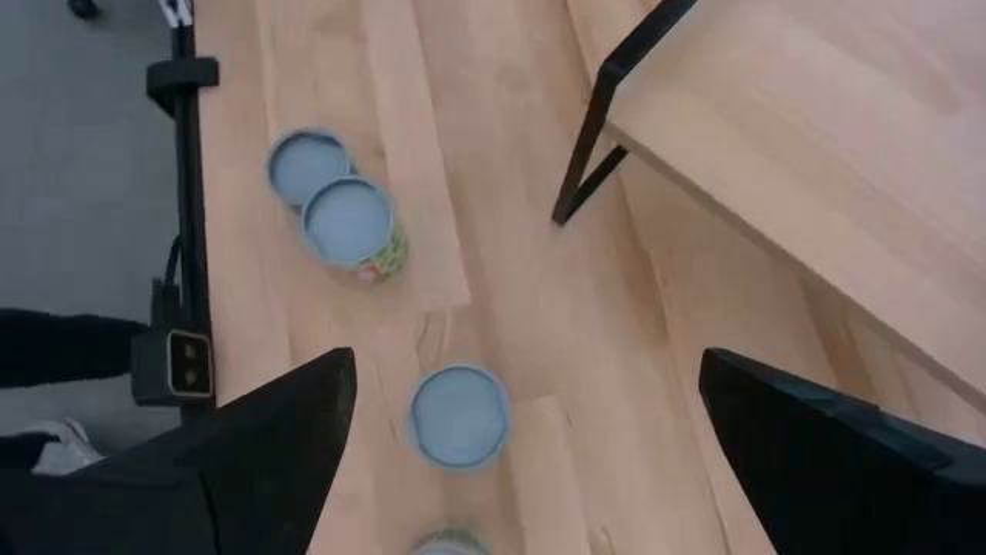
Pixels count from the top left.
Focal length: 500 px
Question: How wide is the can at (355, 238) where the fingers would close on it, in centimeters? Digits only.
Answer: 6.0

